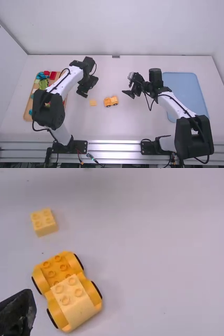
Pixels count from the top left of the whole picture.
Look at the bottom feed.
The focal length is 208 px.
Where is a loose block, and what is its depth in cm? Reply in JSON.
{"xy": [44, 222], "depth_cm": 31.2}
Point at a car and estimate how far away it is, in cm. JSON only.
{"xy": [67, 291], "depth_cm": 23.3}
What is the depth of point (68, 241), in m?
0.317
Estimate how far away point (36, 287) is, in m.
0.250
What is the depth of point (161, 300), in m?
0.273
